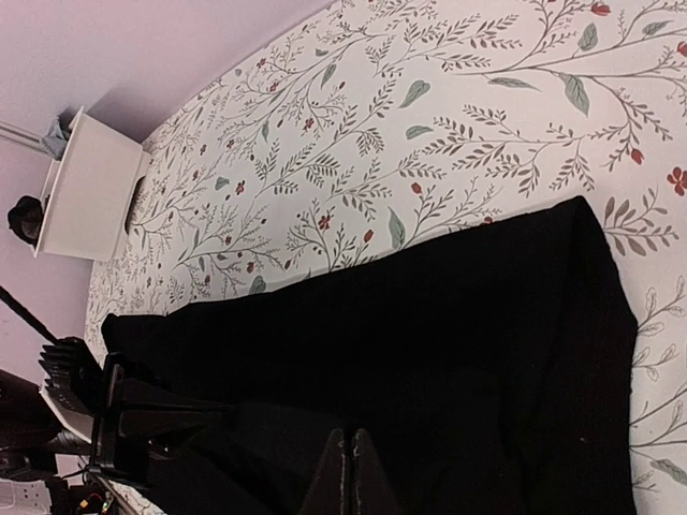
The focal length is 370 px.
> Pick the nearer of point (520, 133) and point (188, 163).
point (520, 133)
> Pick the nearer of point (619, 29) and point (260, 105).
point (619, 29)
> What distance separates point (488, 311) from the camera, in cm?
19.1
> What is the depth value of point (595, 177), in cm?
18.1
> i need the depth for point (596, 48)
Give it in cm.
18.8
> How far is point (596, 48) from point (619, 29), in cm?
2.9
